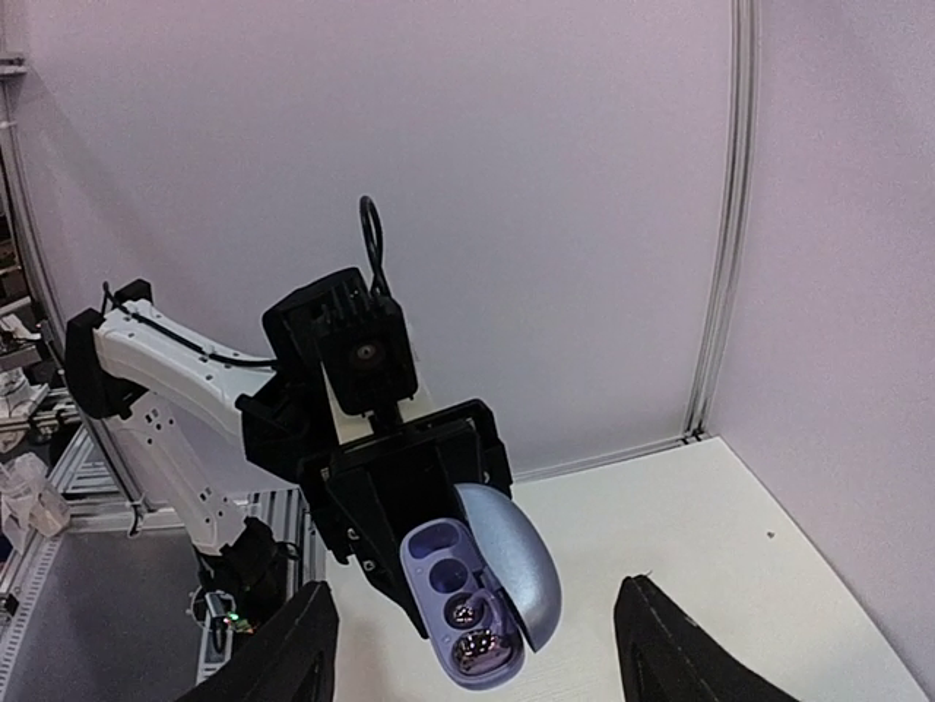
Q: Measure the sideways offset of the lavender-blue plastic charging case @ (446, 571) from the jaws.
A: Left: 0.9 cm
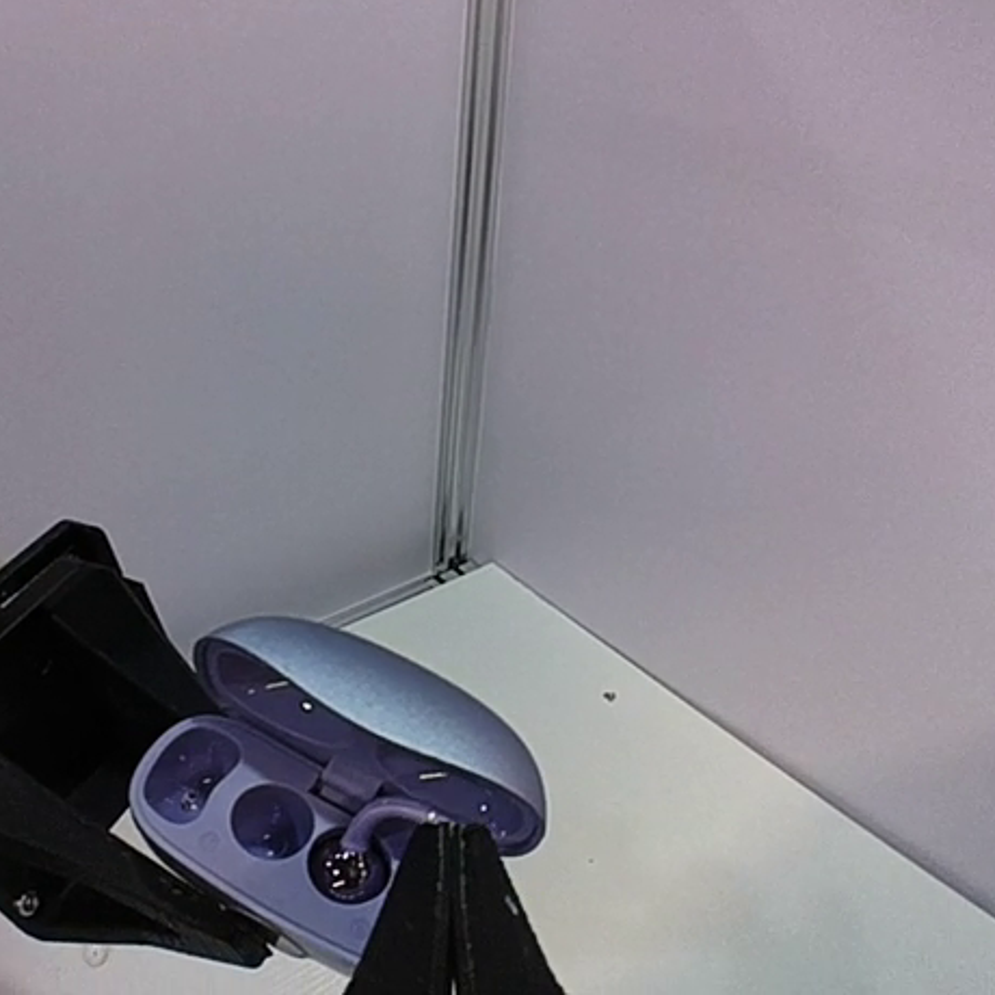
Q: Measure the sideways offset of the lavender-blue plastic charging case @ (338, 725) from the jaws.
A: Left: 1.7 cm
